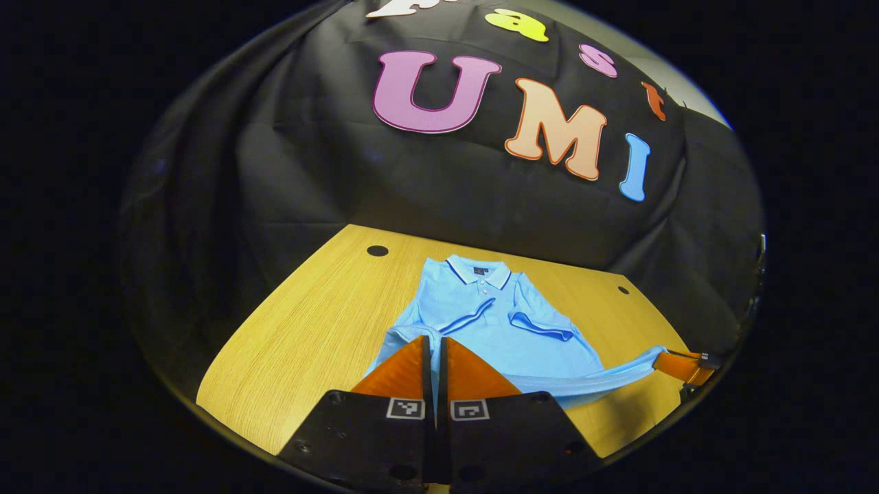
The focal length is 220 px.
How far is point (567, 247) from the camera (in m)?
0.62
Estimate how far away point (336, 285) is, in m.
0.36
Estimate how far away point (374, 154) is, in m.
0.50
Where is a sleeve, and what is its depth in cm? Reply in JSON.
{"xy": [535, 316], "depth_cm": 37.7}
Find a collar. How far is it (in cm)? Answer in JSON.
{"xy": [462, 265], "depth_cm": 50.3}
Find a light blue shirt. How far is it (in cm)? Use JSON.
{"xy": [477, 304], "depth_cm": 39.6}
